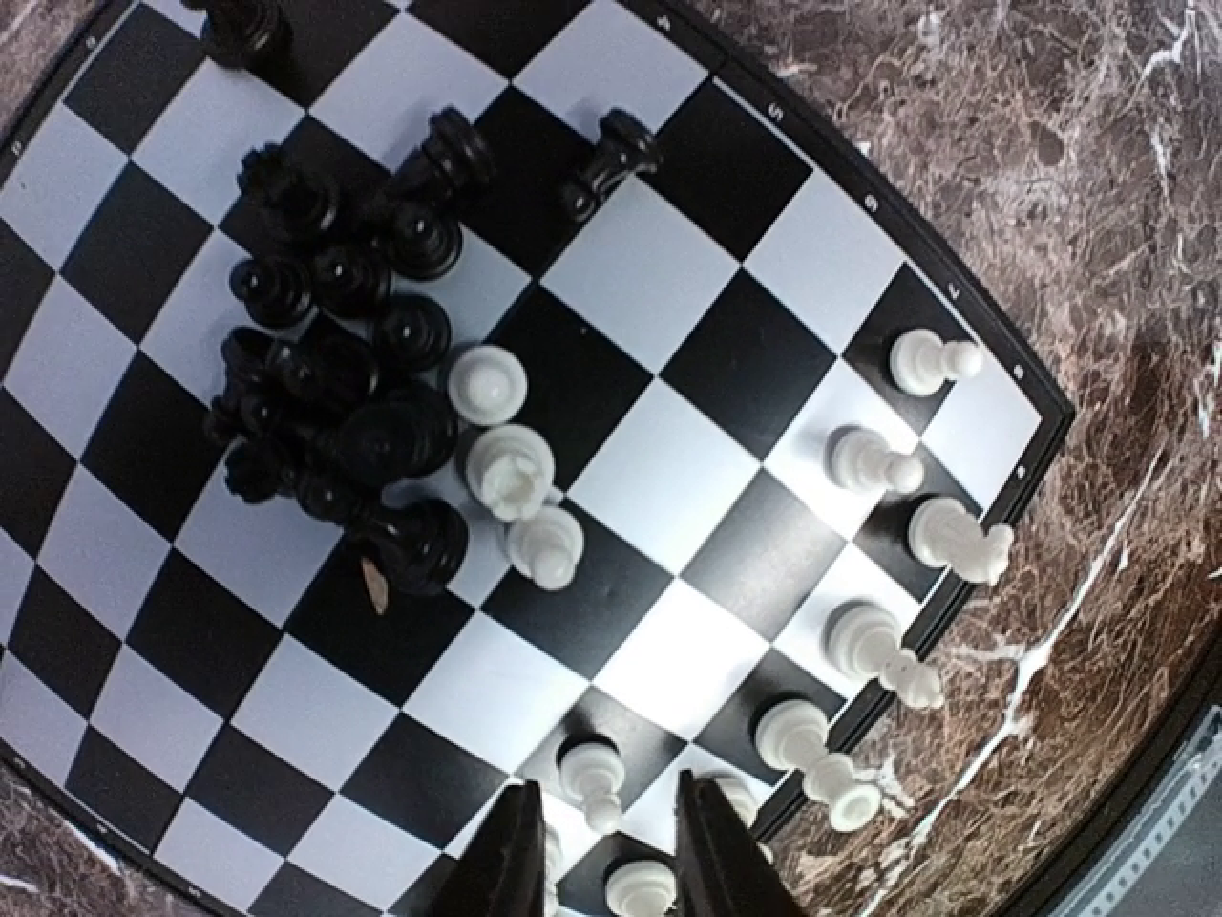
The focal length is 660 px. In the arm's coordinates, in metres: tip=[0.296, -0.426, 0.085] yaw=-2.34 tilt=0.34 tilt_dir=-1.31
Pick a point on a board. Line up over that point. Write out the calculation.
Board: pixel (287, 749)
Going straight down, the gripper lands at: (566, 669)
Gap right in the image ≈ -0.070 m
Gap up in the image ≈ -0.020 m
Image right, in the arm's axes = (cos(yaw), sin(yaw)) = (cos(-2.34), sin(-2.34)) = (-0.696, -0.718)
Image up, in the arm's axes = (-sin(yaw), cos(yaw)) = (0.718, -0.696)
Move = gap right × image right + gap up × image up = -0.070 × (-0.696, -0.718) + (-0.020) × (0.718, -0.696) = (0.034, 0.064) m
New position = tip + move = (0.296, -0.426) + (0.034, 0.064) = (0.330, -0.362) m
Distance to move = √(0.034² + 0.064²) = 0.072 m
Lined up before the move (within 0.02 m)? 0.072 ≥ 0.02, so no
